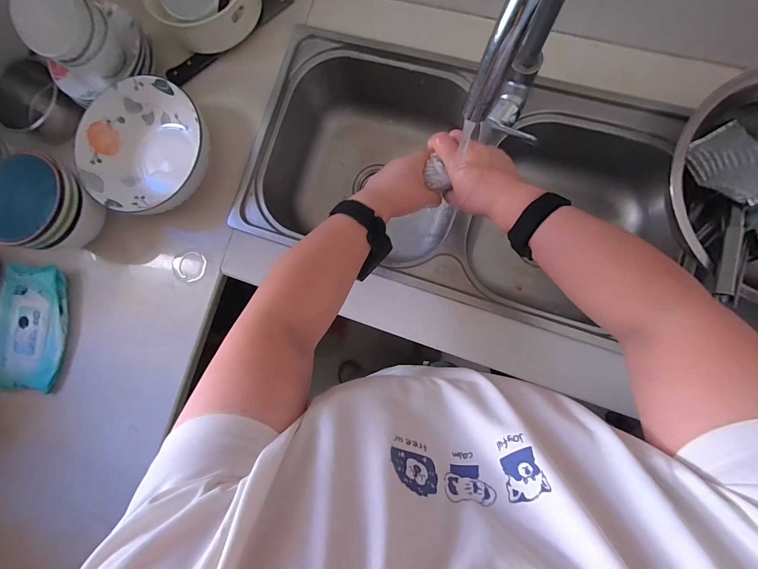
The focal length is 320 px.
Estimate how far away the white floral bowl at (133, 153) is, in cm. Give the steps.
Edges: (143, 75), (143, 214)
Actual span ≈ 24.7 cm
Span in pixels = 214 - 75 = 139 px
Depth = focal length · actual span / span in pixels = 320 · 24.7 / 139 = 56.9 cm
